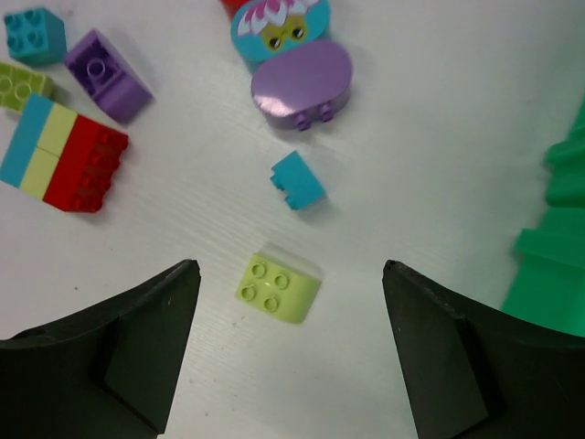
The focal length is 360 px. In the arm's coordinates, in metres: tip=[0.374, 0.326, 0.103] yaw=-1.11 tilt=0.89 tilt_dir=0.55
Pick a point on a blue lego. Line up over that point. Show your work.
Blue lego: pixel (293, 177)
Spot straight below the gripper: (307, 253)
Offset right in the picture ≈ -0.006 m
Offset up in the picture ≈ 0.047 m
Picture right, in the arm's axes = (cos(yaw), sin(yaw)) = (cos(-1.11), sin(-1.11)) = (0.445, -0.896)
Picture up, in the arm's axes = (-sin(yaw), cos(yaw)) = (0.896, 0.445)
Move = offset right · picture right + offset up · picture up = -0.006 · (0.445, -0.896) + 0.047 · (0.896, 0.445) = (0.039, 0.026) m
New position = tip + move = (0.374, 0.326) + (0.039, 0.026) = (0.413, 0.352) m
Distance to move = √(0.039² + 0.026²) = 0.047 m
Lined up before moving (within 0.02 m)? 0.047 ≥ 0.02, so no
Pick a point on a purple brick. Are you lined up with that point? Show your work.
Purple brick: pixel (96, 64)
Spot straight below the gripper: (307, 253)
Offset right in the picture ≈ -0.143 m
Offset up in the picture ≈ 0.131 m
Picture right, in the arm's axes = (cos(yaw), sin(yaw)) = (cos(-1.11), sin(-1.11)) = (0.445, -0.896)
Picture up, in the arm's axes = (-sin(yaw), cos(yaw)) = (0.896, 0.445)
Move = offset right · picture right + offset up · picture up = -0.143 · (0.445, -0.896) + 0.131 · (0.896, 0.445) = (0.054, 0.186) m
New position = tip + move = (0.374, 0.326) + (0.054, 0.186) = (0.428, 0.512) m
Distance to move = √(0.054² + 0.186²) = 0.194 m
Lined up (within 0.02 m)? 0.194 ≥ 0.02, so no
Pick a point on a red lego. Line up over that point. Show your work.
Red lego: pixel (79, 183)
Spot straight below the gripper: (307, 253)
Offset right in the picture ≈ -0.147 m
Offset up in the picture ≈ 0.047 m
Picture right, in the arm's axes = (cos(yaw), sin(yaw)) = (cos(-1.11), sin(-1.11)) = (0.445, -0.896)
Picture up, in the arm's axes = (-sin(yaw), cos(yaw)) = (0.896, 0.445)
Move = offset right · picture right + offset up · picture up = -0.147 · (0.445, -0.896) + 0.047 · (0.896, 0.445) = (-0.023, 0.153) m
New position = tip + move = (0.374, 0.326) + (-0.023, 0.153) = (0.351, 0.479) m
Distance to move = √((-0.023)² + 0.153²) = 0.155 m
Lined up before moving (within 0.02 m)? 0.155 ≥ 0.02, so no
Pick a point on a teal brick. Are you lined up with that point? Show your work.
Teal brick: pixel (29, 130)
Spot straight below the gripper: (307, 253)
Offset right in the picture ≈ -0.183 m
Offset up in the picture ≈ 0.084 m
Picture right, in the arm's axes = (cos(yaw), sin(yaw)) = (cos(-1.11), sin(-1.11)) = (0.445, -0.896)
Picture up, in the arm's axes = (-sin(yaw), cos(yaw)) = (0.896, 0.445)
Move = offset right · picture right + offset up · picture up = -0.183 · (0.445, -0.896) + 0.084 · (0.896, 0.445) = (-0.006, 0.201) m
New position = tip + move = (0.374, 0.326) + (-0.006, 0.201) = (0.368, 0.527) m
Distance to move = √((-0.006)² + 0.201²) = 0.201 m
Lined up (within 0.02 m)? 0.201 ≥ 0.02, so no
